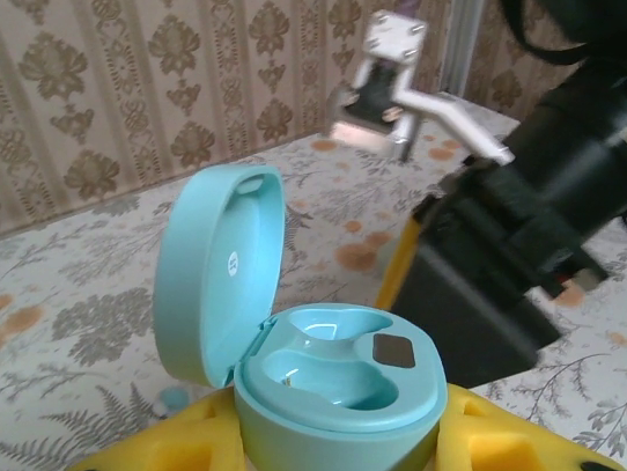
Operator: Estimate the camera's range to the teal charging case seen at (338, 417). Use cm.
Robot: about 6.6 cm
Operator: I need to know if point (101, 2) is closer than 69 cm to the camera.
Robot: yes
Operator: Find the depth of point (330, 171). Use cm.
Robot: about 65.0 cm
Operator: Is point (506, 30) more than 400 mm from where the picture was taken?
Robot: yes
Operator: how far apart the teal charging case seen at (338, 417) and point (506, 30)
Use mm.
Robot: about 925 mm
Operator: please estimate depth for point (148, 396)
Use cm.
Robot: about 36.6 cm
